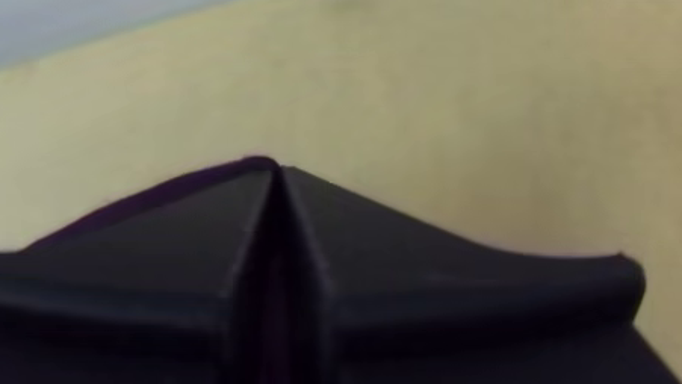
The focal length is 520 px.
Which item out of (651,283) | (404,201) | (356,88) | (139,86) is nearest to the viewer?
(651,283)

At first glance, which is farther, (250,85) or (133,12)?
(133,12)

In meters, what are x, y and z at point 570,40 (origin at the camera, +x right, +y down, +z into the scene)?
(0.139, -0.082, 0.279)

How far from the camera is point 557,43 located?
28.1 centimetres

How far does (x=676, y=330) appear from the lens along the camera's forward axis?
0.194 meters

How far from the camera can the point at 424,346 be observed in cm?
4.4

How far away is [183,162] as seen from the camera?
306 mm

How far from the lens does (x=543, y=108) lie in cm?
26.5

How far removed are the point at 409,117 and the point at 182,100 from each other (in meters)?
0.153

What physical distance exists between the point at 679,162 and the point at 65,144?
15.31 inches

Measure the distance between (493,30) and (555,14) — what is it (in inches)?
1.68

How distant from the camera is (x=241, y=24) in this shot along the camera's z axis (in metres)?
0.356

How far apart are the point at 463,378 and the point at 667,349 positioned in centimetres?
20.9

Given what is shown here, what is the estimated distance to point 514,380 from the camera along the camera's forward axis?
0.140 feet

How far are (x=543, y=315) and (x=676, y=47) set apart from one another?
0.958ft

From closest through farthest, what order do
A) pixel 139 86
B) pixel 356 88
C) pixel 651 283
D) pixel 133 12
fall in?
pixel 651 283 → pixel 356 88 → pixel 139 86 → pixel 133 12

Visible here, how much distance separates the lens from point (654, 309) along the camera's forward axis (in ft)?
0.663

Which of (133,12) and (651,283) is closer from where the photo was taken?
(651,283)

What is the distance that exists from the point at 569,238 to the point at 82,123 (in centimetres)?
32.5

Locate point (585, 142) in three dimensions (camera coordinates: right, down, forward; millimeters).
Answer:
(127, -18, 249)

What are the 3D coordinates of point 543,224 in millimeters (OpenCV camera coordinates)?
(96, 20, 237)

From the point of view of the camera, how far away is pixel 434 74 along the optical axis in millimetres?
294

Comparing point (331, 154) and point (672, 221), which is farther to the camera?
point (331, 154)
